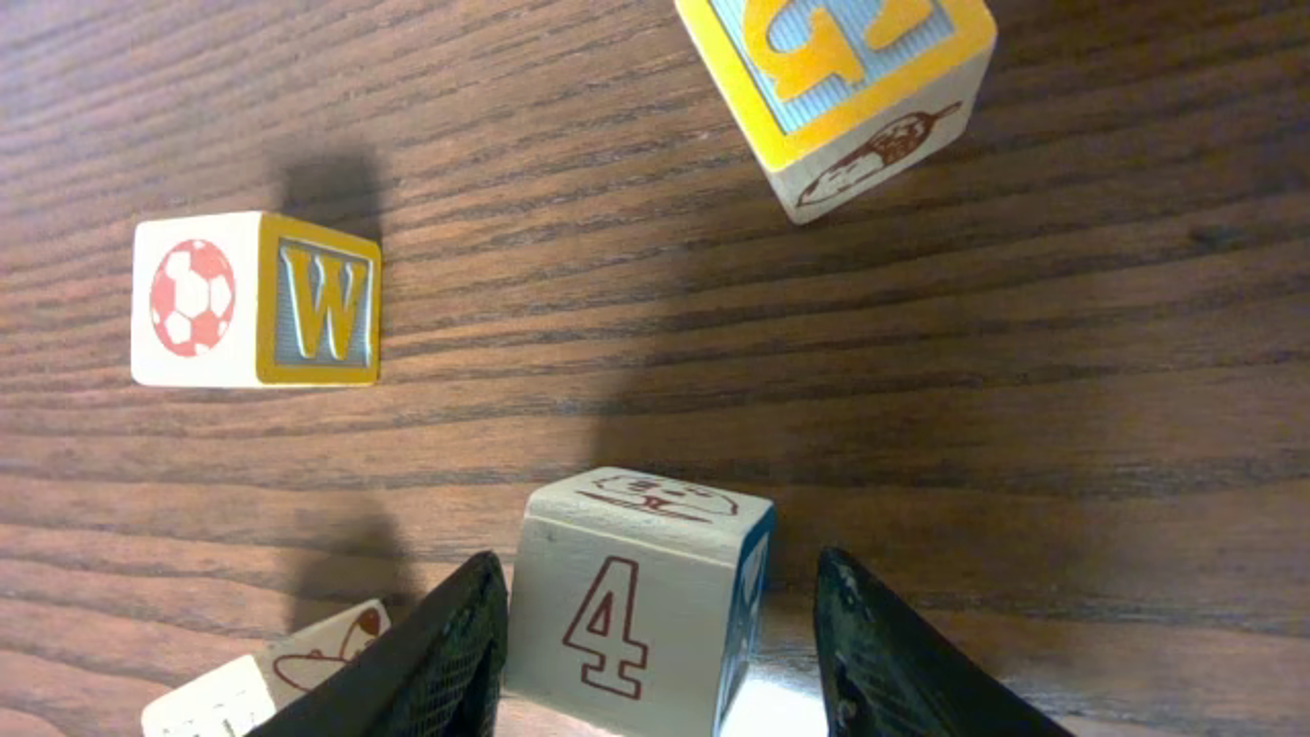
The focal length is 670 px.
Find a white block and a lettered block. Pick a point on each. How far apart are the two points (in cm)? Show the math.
White block: at (248, 688), depth ≈ 10.7 cm
Lettered block: at (256, 283), depth ≈ 10.9 cm
Gap in the image plane ≈ 6.6 cm
Depth gap = 10.9 - 10.7 = 0.2 cm
Distance = sqrt(gap in the image plane^2 + depth gap^2) = sqrt(6.6^2 + 0.2^2) = 6.6 cm
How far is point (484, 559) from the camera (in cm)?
8.9
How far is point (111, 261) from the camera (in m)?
0.17
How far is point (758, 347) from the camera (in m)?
0.11
